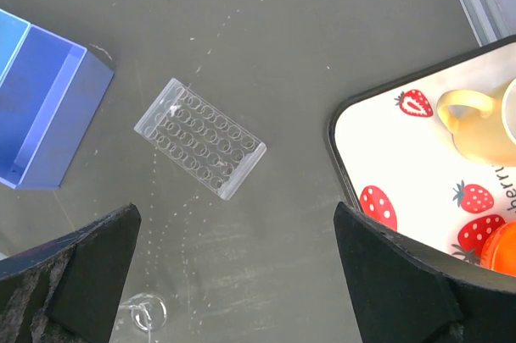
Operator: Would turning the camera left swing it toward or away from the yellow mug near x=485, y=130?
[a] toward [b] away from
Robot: [b] away from
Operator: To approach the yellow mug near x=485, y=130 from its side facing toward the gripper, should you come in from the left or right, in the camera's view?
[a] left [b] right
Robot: [a] left
